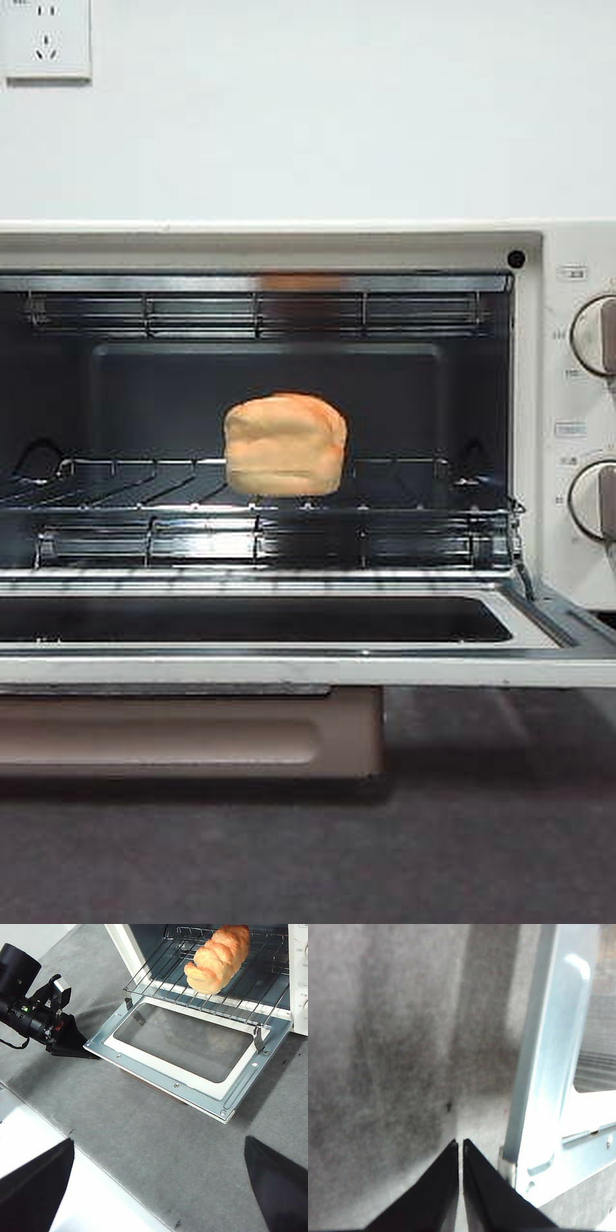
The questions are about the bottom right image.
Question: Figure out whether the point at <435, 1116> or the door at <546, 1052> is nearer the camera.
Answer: The door at <546, 1052>.

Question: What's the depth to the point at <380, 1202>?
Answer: 11.3 centimetres.

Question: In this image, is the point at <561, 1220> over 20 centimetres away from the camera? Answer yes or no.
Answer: Yes.

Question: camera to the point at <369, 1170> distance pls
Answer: 10.7 centimetres.

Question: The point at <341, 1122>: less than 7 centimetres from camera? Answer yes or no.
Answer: No.

